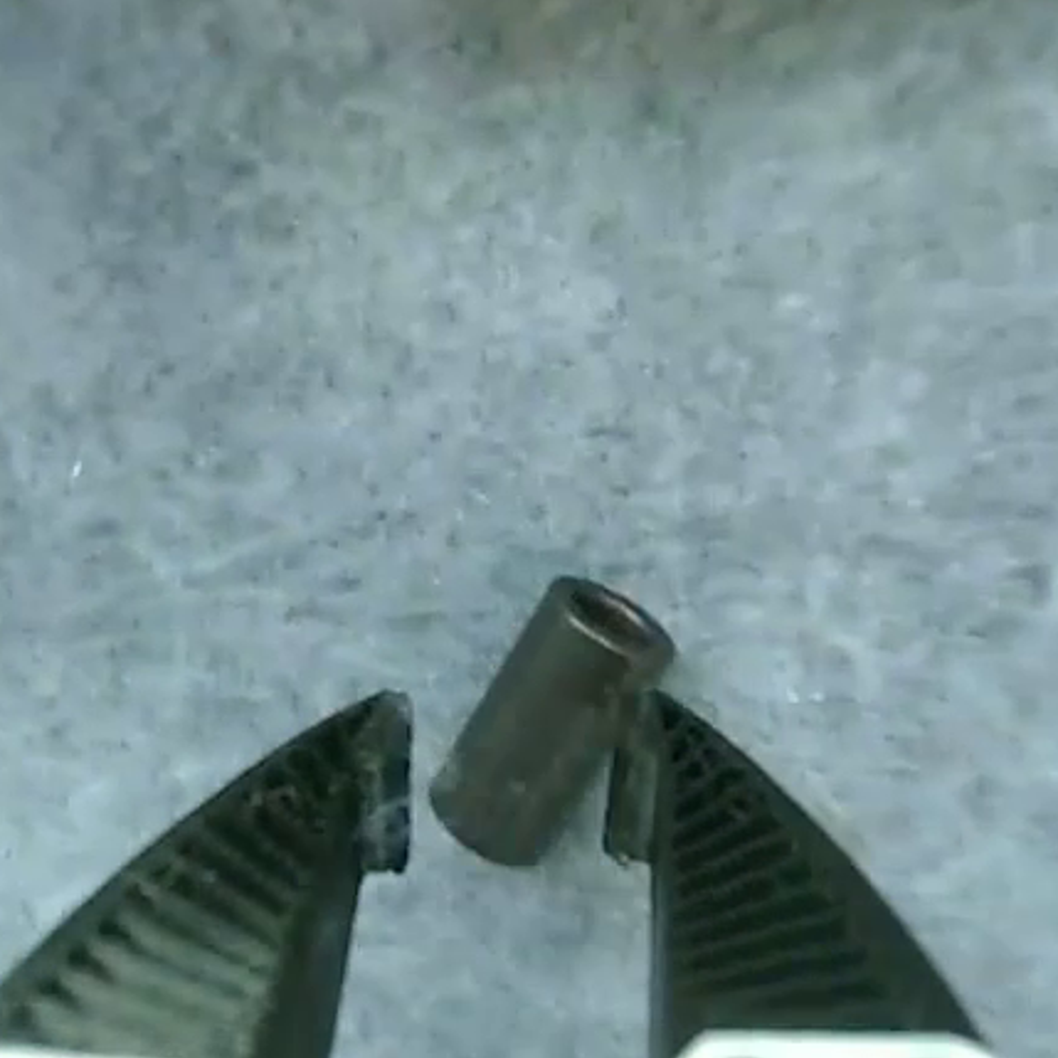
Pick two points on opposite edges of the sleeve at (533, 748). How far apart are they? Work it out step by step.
Actual size ≈ 3.7 cm
Endpoints: (473, 848), (625, 600)
Size in the image = √((625 - 473)² + (848 - 600)²) = 291 px
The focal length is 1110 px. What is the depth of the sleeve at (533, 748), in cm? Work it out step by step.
Depth = focal length × actual size / size in the image = 1110 × 3.7 / 291 = 14.1 cm
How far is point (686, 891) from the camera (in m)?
0.09
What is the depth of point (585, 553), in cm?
14.6
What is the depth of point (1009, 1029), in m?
0.14
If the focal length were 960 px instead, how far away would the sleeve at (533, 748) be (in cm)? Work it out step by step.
Depth = focal length × actual size / size in the image = 960 × 3.7 / 291 = 12.2 cm
